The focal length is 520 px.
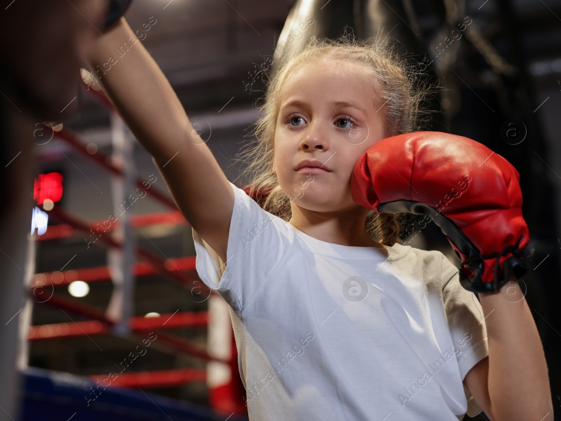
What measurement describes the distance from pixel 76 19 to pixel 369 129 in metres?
0.62

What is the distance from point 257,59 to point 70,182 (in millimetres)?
2647

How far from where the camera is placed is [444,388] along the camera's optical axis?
0.76 metres

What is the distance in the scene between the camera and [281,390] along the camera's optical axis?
73 centimetres

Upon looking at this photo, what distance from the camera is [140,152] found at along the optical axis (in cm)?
505

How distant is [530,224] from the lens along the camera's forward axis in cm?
223

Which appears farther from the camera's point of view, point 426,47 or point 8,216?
point 426,47

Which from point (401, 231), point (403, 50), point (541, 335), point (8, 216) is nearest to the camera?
point (8, 216)

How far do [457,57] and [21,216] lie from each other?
2.16m

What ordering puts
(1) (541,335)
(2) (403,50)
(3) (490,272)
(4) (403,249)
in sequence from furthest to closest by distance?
(1) (541,335)
(2) (403,50)
(4) (403,249)
(3) (490,272)

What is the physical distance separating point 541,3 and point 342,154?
335cm

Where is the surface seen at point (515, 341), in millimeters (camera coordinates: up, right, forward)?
(-180, 324, 717)

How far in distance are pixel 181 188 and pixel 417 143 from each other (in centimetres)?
36

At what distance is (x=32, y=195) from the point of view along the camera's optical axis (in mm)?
290

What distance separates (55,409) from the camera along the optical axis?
1203 millimetres

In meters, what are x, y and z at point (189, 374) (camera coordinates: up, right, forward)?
(-0.84, -0.46, 2.64)

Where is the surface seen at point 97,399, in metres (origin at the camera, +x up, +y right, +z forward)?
(-0.49, -0.47, 1.33)

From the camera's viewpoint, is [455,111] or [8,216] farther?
[455,111]

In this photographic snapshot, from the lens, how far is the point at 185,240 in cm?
594

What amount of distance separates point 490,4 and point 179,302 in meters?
5.41

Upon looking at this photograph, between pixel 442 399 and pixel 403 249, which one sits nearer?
pixel 442 399

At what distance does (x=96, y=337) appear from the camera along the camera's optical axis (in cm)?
718

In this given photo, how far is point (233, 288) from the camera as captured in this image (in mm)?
721
